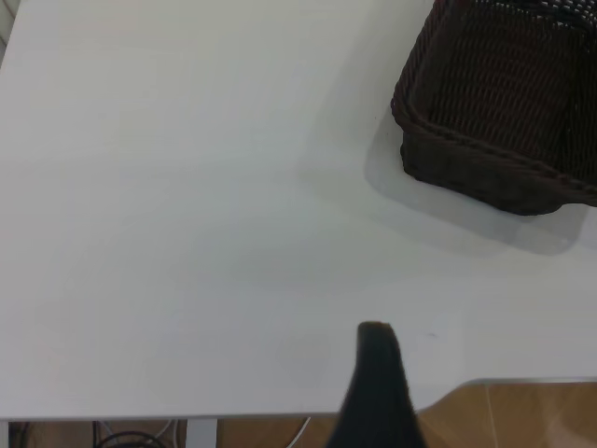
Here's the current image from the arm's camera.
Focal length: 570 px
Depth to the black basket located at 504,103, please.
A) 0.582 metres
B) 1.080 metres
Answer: A
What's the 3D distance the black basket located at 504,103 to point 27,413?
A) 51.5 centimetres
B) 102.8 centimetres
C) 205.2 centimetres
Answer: A
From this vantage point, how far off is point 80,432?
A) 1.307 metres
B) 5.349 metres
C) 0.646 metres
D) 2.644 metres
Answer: A
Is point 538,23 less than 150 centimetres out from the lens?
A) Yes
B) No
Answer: A
